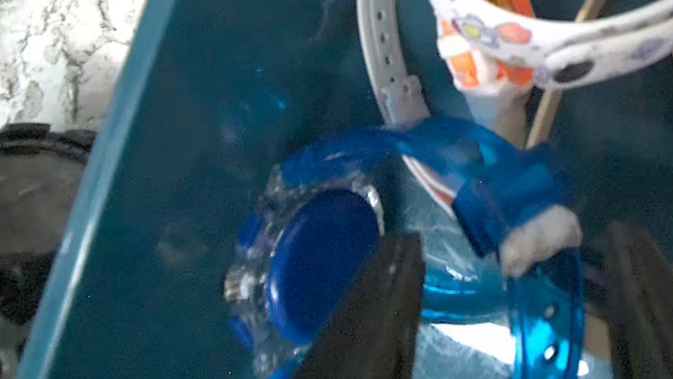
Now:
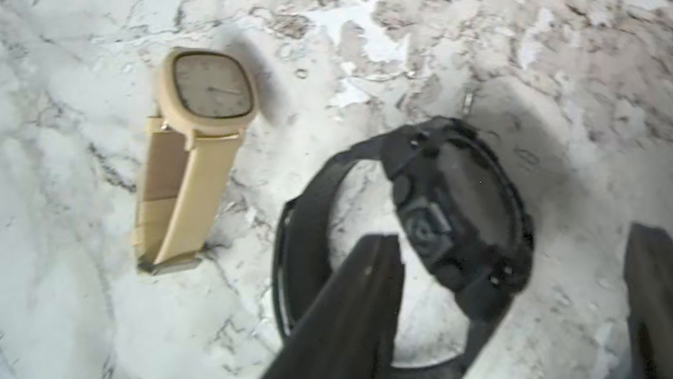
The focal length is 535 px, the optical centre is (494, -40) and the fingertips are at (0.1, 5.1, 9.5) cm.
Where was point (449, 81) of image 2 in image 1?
[48, 81]
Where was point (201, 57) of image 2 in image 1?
out of view
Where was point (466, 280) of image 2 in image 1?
out of view
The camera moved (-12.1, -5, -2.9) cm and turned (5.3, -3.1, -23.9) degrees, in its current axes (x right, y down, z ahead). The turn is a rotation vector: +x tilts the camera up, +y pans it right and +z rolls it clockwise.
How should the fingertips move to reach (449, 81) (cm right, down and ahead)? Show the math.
In image 1: (48, 81)
Lens distortion: small
Corrected for the turn = (48, 81) rotated by (-5.3, 3.1, 23.9) degrees = (71, -55)
Shift in x = 71 - 449 = -378 px
Pixels from centre = 71 - 494 = -423 px
Depth = (focal length · move right - pixels from centre · move ahead) / shift = (535 · (-12.1) - (-423) · (-2.9)) / (-378) = (-6473.5 - 1226.7) / (-378) = -7700.2 / (-378) = 20.4 cm
Right of the camera ≈ -1.7 cm
Down from the camera ≈ 4.3 cm
Offset = (right, down, depth) - fingertips = (-1.7, 4.3, 20.4) - (0.1, 5.1, 9.5) = (-1.8, -0.8, 10.9) cm
Between the fingers? no
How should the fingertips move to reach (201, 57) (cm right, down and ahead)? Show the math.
In image 1: out of view, so can't triangulate
Depth by eye ≈ 20.0 cm
Right of the camera ≈ -11.0 cm
Down from the camera ≈ 3.4 cm
Offset = (right, down, depth) - fingertips = (-11.0, 3.4, 20.0) - (0.1, 5.1, 9.5) = (-11.1, -1.7, 10.5) cm
Between the fingers? no
